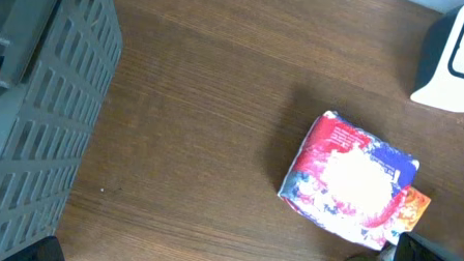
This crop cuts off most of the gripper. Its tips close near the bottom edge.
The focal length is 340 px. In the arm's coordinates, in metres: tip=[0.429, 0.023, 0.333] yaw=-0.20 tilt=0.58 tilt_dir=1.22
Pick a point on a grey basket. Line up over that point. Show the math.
Grey basket: pixel (25, 45)
Going straight down, the gripper lands at: (204, 191)
Gap right in the picture ≈ -0.097 m
Gap up in the picture ≈ 0.085 m
Picture right, in the arm's axes = (cos(yaw), sin(yaw)) = (cos(-0.20), sin(-0.20)) = (0.980, -0.199)
Picture up, in the arm's axes = (-sin(yaw), cos(yaw)) = (0.199, 0.980)
Move = gap right × picture right + gap up × picture up = -0.097 × (0.980, -0.199) + 0.085 × (0.199, 0.980) = (-0.078, 0.103) m
Target = tip + move = (0.429, 0.023) + (-0.078, 0.103) = (0.351, 0.126) m
Length of the move = √((-0.078)² + 0.103²) = 0.129 m
Lined up already (within 0.02 m)? 0.129 ≥ 0.02, so no
